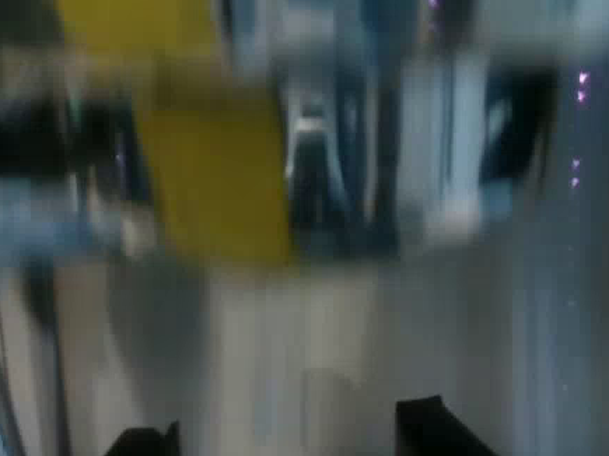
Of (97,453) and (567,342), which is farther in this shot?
(97,453)

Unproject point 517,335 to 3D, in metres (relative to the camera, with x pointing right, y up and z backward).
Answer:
(0.043, -0.022, -0.173)

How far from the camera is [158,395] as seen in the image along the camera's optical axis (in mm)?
191

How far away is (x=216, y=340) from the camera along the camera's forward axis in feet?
0.605

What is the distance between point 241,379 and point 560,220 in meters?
0.075

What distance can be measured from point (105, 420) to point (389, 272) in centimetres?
7.6

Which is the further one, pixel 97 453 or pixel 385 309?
pixel 97 453

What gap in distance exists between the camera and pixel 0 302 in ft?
0.605

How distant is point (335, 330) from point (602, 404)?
0.056m

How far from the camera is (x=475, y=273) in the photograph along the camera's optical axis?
0.564 feet

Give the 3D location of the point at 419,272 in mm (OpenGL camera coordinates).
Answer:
(23, -9, -173)

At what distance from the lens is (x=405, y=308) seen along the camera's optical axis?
0.576 feet

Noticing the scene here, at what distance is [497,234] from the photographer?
16.8 cm

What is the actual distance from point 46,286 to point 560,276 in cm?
10.7

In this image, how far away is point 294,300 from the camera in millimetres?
178

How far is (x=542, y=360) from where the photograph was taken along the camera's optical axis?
0.174m

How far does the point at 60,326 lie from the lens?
0.621 feet

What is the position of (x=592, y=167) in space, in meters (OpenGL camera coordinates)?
(0.052, 0.011, -0.159)

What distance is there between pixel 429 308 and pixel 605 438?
0.045 m

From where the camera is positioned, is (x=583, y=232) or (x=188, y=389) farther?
(x=188, y=389)

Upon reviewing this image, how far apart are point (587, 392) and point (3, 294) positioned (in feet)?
0.408
